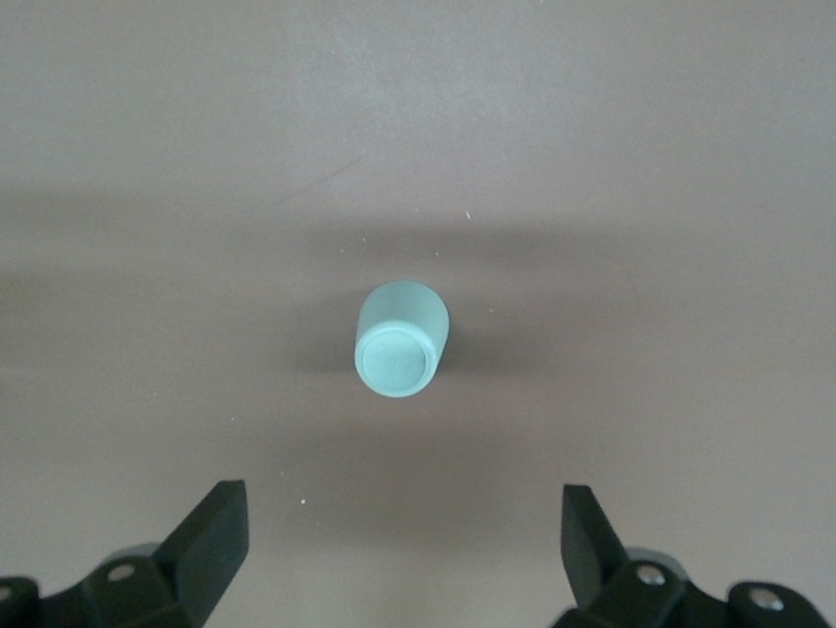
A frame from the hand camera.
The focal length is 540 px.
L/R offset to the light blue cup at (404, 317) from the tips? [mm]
Left 16 millimeters.
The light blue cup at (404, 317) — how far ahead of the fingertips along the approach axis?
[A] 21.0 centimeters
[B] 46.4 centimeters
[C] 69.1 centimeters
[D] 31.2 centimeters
[A]
